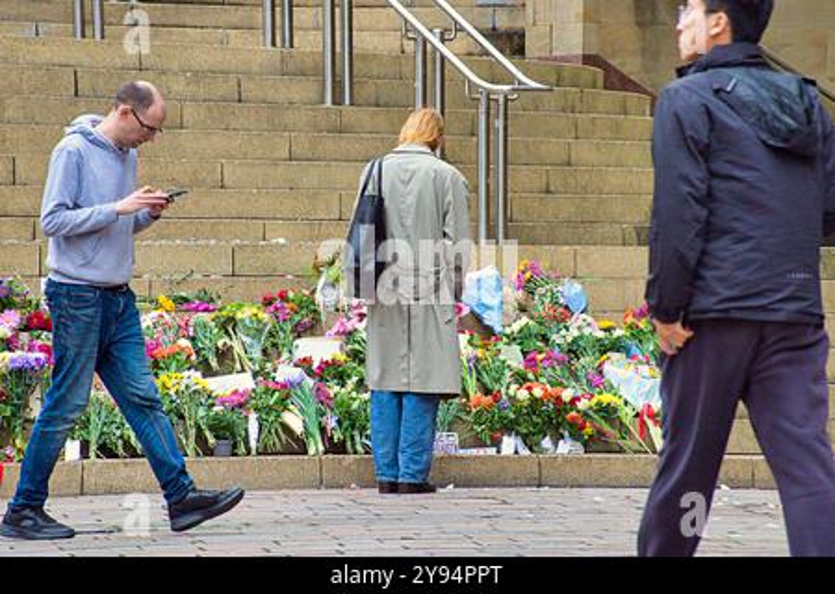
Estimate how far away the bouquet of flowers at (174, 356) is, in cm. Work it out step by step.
Opposite edges: (149, 359), (195, 352)
Actual span ≈ 22.1 cm
Span in pixels = sqrt((195 - 149)^2 + (359 - 352)^2) = 47 px
Focal length ≈ 4050 px
Depth = focal length * actual span / span in pixels = 4050 * 22.1 / 47 = 1904.4 cm
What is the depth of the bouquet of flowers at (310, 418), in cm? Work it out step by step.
Opposite edges: (298, 372), (318, 456)
Actual span ≈ 39.8 cm
Span in pixels = sqrt((318 - 298)^2 + (456 - 372)^2) = 86 px
Depth = focal length * actual span / span in pixels = 4050 * 39.8 / 86 = 1874.3 cm
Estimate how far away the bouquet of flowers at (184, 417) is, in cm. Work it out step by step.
Opposite edges: (178, 372), (204, 454)
Actual span ≈ 39.4 cm
Span in pixels = sqrt((204 - 178)^2 + (454 - 372)^2) = 86 px
Depth = focal length * actual span / span in pixels = 4050 * 39.4 / 86 = 1855.5 cm
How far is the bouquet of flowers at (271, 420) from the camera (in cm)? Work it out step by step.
Opposite edges: (270, 379), (270, 454)
Actual span ≈ 34.8 cm
Span in pixels = 454 - 379 = 75 px
Depth = focal length * actual span / span in pixels = 4050 * 34.8 / 75 = 1879.2 cm
